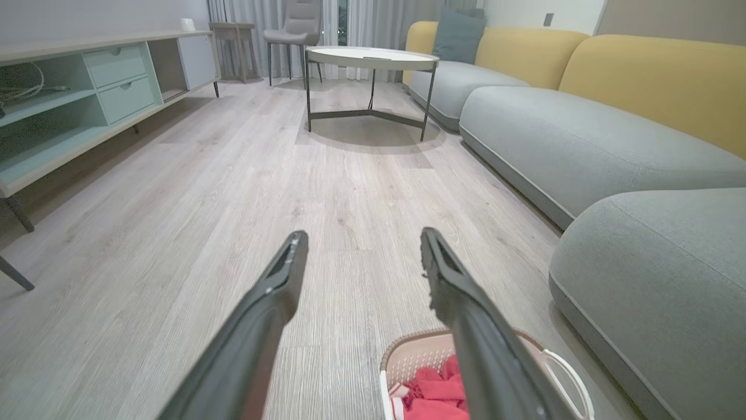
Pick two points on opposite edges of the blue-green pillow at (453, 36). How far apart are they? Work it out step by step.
Real size ≈ 43.2 cm
Edge pixels: (436, 31), (478, 44)
Size in the image = √((478 − 436)² + (44 − 31)²) = 44 px
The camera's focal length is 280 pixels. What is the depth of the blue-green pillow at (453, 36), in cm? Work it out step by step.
Depth = focal length × real size / size in the image = 280 × 43.2 / 44 = 274.9 cm
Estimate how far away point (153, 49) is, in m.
1.705
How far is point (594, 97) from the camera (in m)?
1.529
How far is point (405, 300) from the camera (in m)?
0.744
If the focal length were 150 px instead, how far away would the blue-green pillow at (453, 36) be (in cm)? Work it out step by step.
Depth = focal length × real size / size in the image = 150 × 43.2 / 44 = 147.3 cm
